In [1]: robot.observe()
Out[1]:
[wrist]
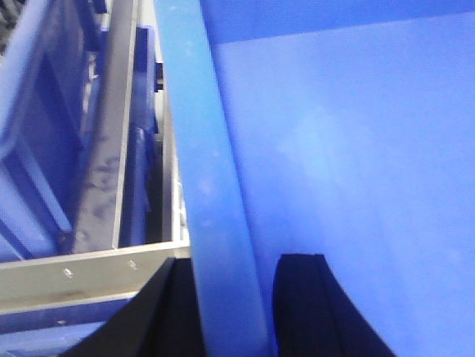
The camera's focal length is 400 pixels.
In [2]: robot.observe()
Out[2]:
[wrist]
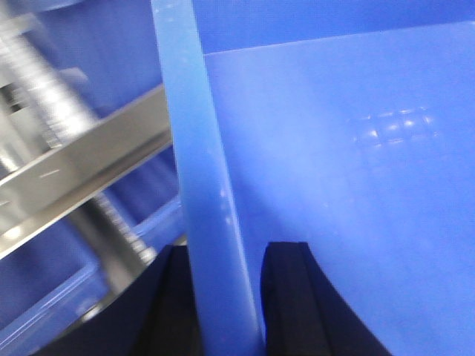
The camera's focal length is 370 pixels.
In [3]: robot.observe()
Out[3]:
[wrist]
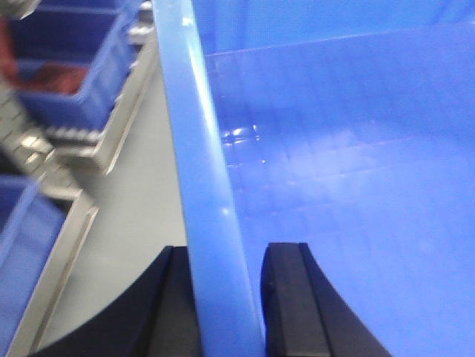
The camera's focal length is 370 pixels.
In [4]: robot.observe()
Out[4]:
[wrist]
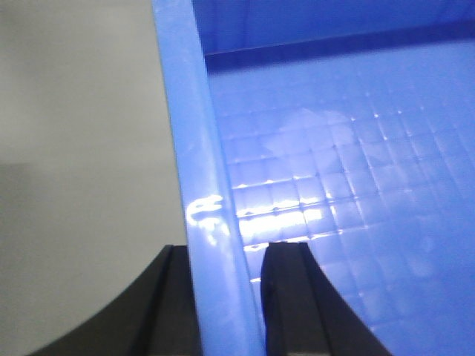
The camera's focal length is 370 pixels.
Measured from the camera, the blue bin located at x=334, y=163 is 28.7 cm away.
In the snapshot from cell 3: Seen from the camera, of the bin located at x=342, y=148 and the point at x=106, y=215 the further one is the point at x=106, y=215.
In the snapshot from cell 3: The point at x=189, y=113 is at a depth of 10.4 cm.
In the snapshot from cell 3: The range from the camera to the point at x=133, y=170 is 118.2 cm.
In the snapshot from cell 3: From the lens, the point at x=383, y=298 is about 25.9 cm away.
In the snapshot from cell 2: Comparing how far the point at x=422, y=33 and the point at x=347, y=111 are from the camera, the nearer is the point at x=347, y=111.
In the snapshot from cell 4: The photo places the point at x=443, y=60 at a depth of 33.5 cm.
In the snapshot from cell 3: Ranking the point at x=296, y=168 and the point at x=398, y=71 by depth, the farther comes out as the point at x=398, y=71.
